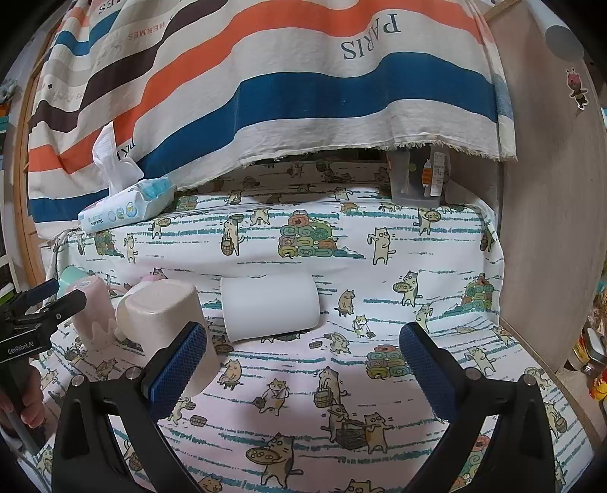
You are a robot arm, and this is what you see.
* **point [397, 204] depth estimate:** 301 millimetres
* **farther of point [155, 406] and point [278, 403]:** point [278, 403]
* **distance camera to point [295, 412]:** 175 millimetres
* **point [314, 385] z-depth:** 205 millimetres
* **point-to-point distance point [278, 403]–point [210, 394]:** 71 millimetres
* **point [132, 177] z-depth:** 352 millimetres
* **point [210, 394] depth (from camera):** 191 millimetres
